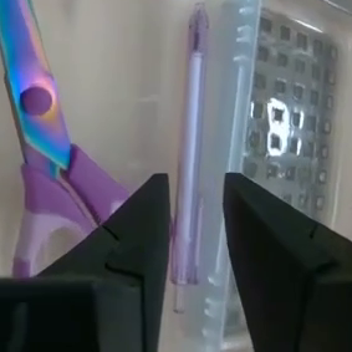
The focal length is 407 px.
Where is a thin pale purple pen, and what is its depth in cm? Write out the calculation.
Position in the image: (192, 141)
Endpoints: (183, 284), (199, 3)
Span in pixels = sqrt((199 - 183)**2 + (284 - 3)**2) = 281 px
True span ~ 13.6 cm
Distance = focal length * true span / span in pixels = 407 * 13.6 / 281 = 19.7 cm
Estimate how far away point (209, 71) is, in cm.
19.8
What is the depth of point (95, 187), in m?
0.159
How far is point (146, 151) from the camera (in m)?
0.196
